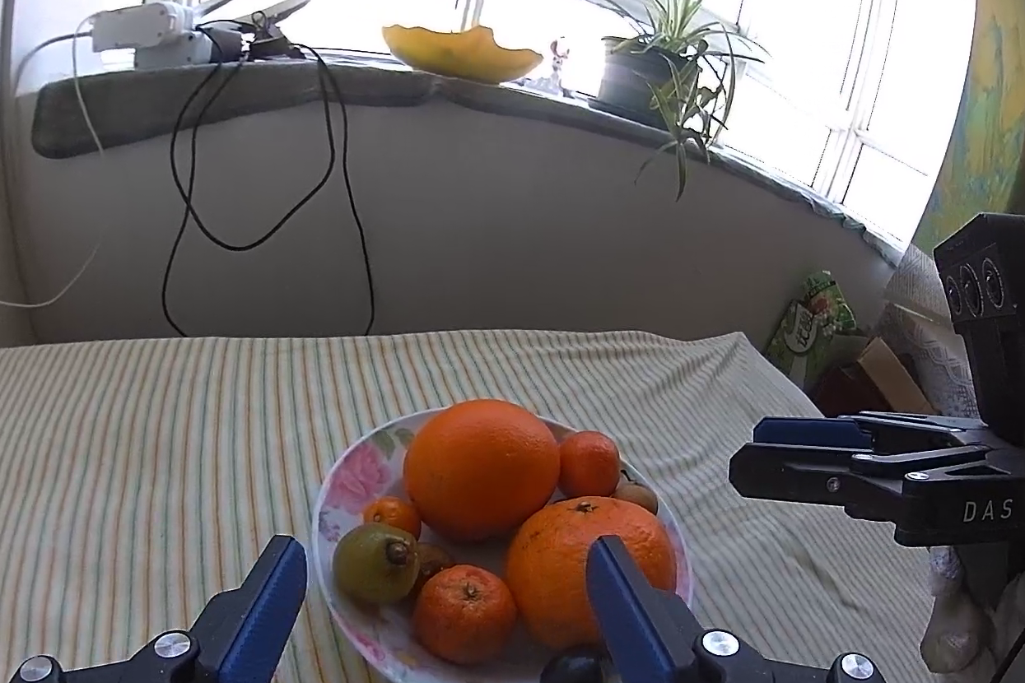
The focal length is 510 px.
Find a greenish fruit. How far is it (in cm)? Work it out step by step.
Position in the image: (375, 560)
Edges: (334, 553), (418, 574)
Size in pixels = √((418 − 334)² + (574 − 553)²) = 87 px
Real size ≈ 3.2 cm
Depth = focal length × real size ÷ size in pixels = 510 × 3.2 ÷ 87 = 18.8 cm
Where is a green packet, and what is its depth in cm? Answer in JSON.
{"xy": [815, 334], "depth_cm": 70.8}
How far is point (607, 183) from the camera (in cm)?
54.0
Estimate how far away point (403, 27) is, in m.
0.42
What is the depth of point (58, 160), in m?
0.35
